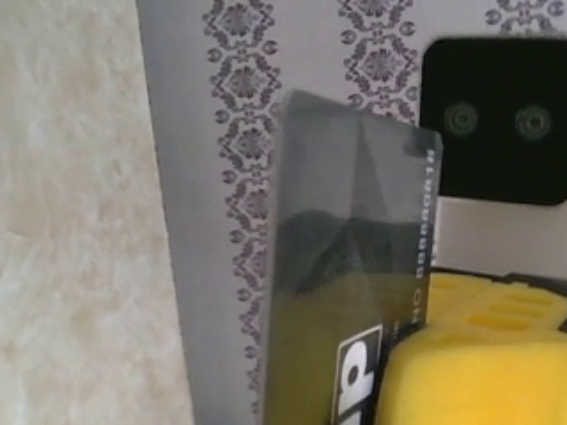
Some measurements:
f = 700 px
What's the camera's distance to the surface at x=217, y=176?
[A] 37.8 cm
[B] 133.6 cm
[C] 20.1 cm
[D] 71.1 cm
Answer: [D] 71.1 cm
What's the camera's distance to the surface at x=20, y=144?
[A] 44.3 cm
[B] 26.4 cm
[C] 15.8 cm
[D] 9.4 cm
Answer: [A] 44.3 cm
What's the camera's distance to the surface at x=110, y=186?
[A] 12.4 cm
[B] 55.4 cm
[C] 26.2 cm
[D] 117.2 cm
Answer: [B] 55.4 cm
